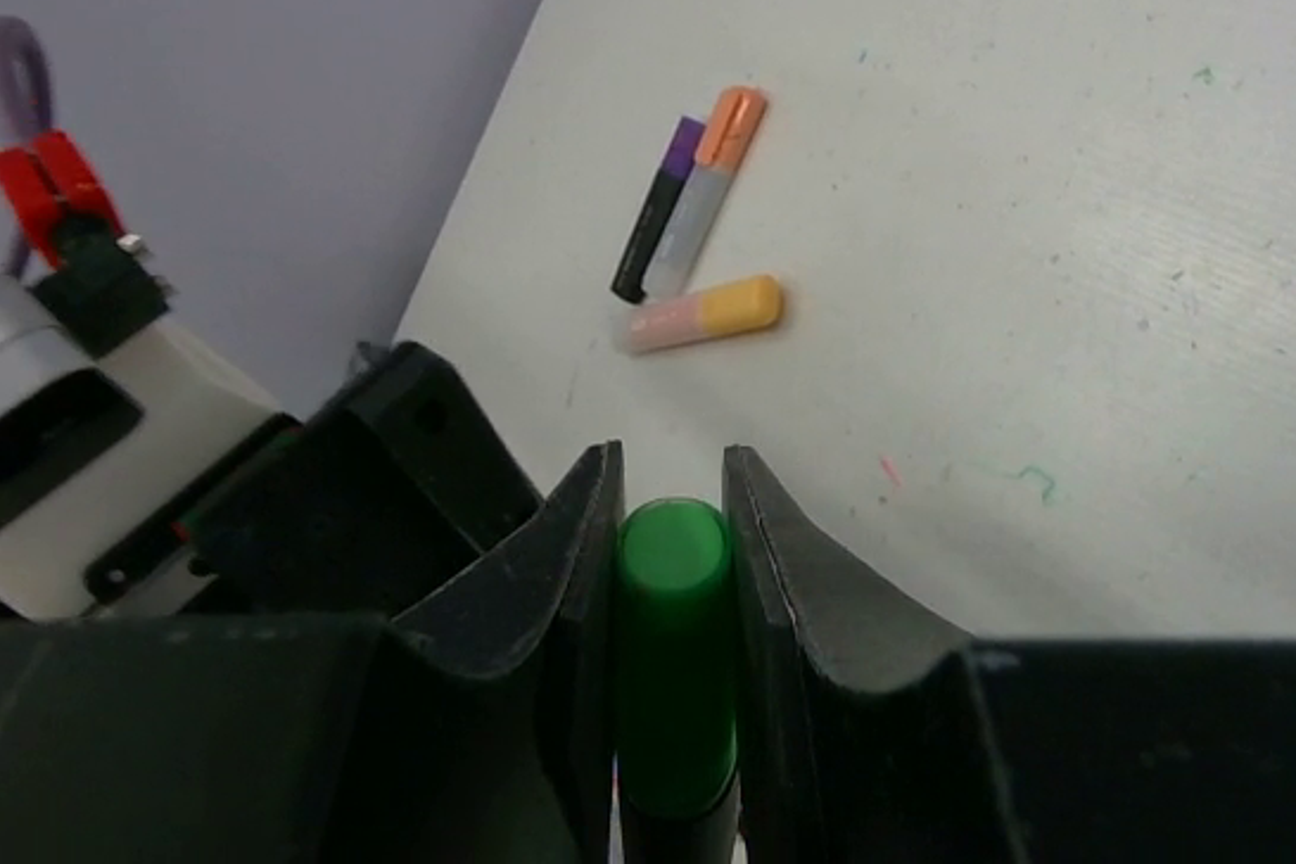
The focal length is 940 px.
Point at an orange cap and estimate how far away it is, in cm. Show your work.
Pixel: (741, 105)
Endpoints: (712, 167), (749, 88)
Apparent size = √((749 - 712)² + (167 - 88)²) = 87 px
True size ≈ 4.4 cm
Distance from the camera = focal length × true size / apparent size = 940 × 4.4 / 87 = 47.5 cm
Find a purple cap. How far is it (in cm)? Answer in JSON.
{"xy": [689, 134], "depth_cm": 49.9}
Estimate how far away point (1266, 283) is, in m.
0.28
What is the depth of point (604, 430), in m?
0.51
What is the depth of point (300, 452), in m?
0.19
